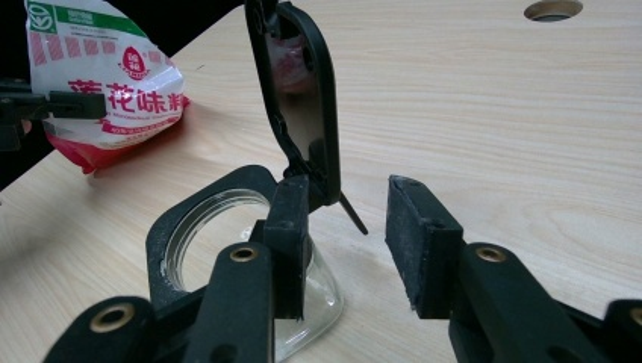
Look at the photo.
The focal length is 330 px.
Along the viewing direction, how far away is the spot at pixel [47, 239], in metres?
0.331 metres

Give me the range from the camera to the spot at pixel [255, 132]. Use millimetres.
347 millimetres

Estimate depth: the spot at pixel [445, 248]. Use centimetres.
7.3 centimetres

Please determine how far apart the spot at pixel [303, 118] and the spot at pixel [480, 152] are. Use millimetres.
175 millimetres

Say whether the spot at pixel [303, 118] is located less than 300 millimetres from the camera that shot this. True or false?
true

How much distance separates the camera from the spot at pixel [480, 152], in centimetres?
24.4 centimetres

